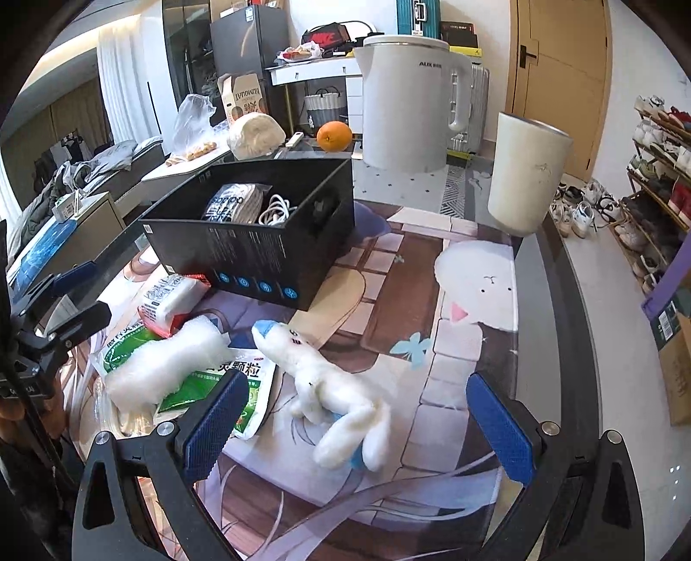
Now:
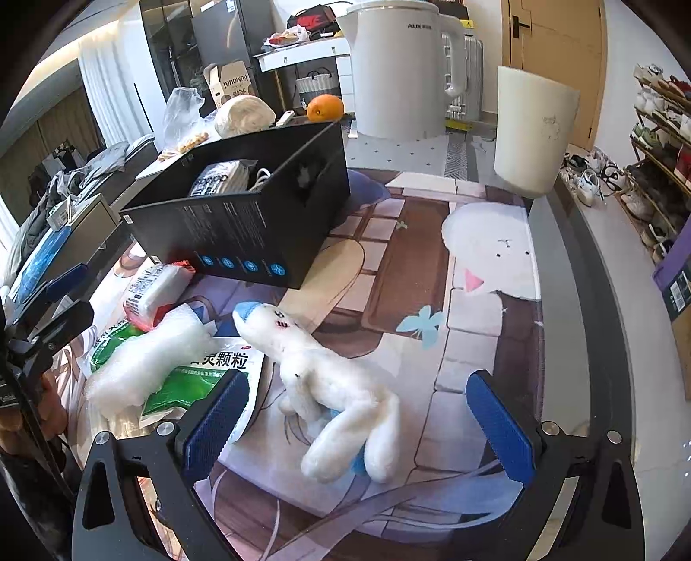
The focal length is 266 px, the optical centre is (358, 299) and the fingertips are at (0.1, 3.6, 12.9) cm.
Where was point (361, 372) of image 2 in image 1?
[361, 384]
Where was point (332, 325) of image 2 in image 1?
[335, 344]
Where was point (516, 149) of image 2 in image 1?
[508, 192]
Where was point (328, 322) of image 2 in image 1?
[332, 342]
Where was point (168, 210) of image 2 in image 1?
[191, 228]
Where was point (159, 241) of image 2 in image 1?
[176, 253]
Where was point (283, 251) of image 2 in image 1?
[297, 278]
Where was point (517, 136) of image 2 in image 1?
[510, 180]
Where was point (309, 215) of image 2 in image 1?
[319, 247]
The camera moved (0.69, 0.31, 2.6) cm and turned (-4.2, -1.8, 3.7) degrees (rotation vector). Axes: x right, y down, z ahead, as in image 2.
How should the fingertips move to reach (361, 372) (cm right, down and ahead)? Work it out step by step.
Match in image 1: (361, 384)
Lens distortion: small
With the camera's turn undone = (361, 384) rotated by (4.2, 1.8, -3.7) degrees = (374, 362)
Shift in x = 374 - 361 = 13 px
Pixels from centre = 374 - 358 = 16 px
Depth = (focal length * move right - pixels from centre * move ahead) / shift = (266 * 0.69 - 16 * 2.6) / 13 = (183.54 - 41.6) / 13 = 141.94 / 13 = 10.9 cm
Right of the camera = (x - centre x) * depth / focal length = (361 - 358) * 10.9 / 266 = 0.1 cm
Down from the camera = (y - centre y) * depth / focal length = (372 - 299) * 10.9 / 266 = 3.0 cm
Offset = (right, down, depth) - fingertips = (0.1, 3.0, 10.9) - (0.1, 3.6, 12.9) = (0.0, -0.6, -2.0) cm
Between the fingers? maybe
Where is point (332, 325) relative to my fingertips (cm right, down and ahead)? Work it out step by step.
Match in image 1: (335, 344)
Lens distortion: small
With the camera's turn undone = (335, 344) rotated by (4.2, 1.8, -3.7) degrees = (346, 325)
Shift in x = 346 - 332 = 14 px
Pixels from centre = 346 - 358 = -12 px
Depth = (focal length * move right - pixels from centre * move ahead) / shift = (266 * 0.69 - (-12) * 2.6) / 14 = (183.54 - (-31.2)) / 14 = 214.74 / 14 = 15.3 cm
Right of the camera = (x - centre x) * depth / focal length = (332 - 358) * 15.3 / 266 = -1.5 cm
Down from the camera = (y - centre y) * depth / focal length = (325 - 299) * 15.3 / 266 = 1.5 cm
Offset = (right, down, depth) - fingertips = (-1.5, 1.5, 15.3) - (0.1, 3.6, 12.9) = (-1.6, -2.1, 2.4) cm
Between the fingers? no
